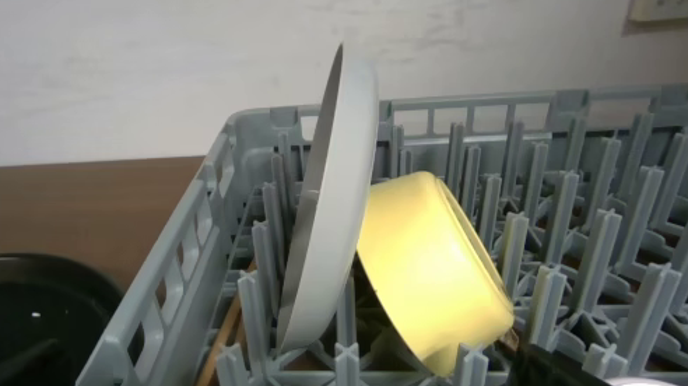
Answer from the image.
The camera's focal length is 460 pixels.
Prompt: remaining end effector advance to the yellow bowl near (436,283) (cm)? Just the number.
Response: 11.4

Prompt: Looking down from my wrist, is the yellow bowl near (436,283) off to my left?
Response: nope

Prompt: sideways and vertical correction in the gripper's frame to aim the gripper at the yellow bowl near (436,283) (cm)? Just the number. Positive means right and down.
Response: [7.2, 5.9]

